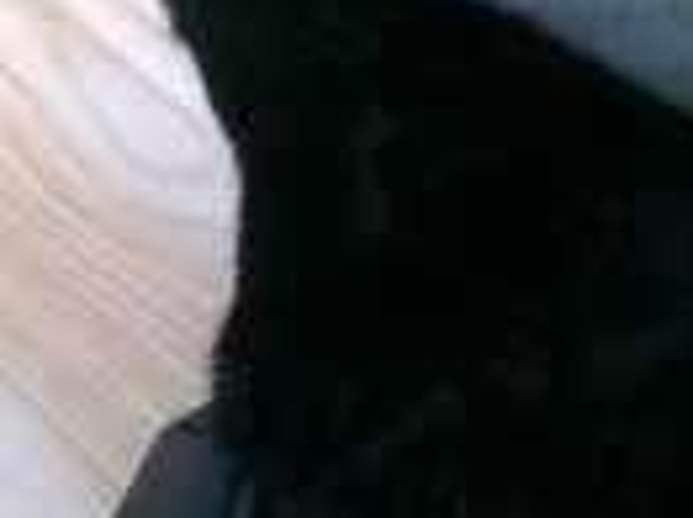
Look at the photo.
does the surface at (335, 288) sit further than 5 centimetres away from the lens
Yes
How far back from the lens is the surface at (150, 177) in centimetres?
Approx. 14.1 centimetres
Checking: how far is the surface at (140, 441) from my camera right now in centimetres?
Approx. 12.0 centimetres
What's the distance from my viewpoint to the surface at (119, 23) in centimetres?
Approx. 15.6 centimetres
If I drew a straight line from the surface at (66, 467) to the surface at (140, 441), how long would it be in centimetres?
Approx. 0.8 centimetres
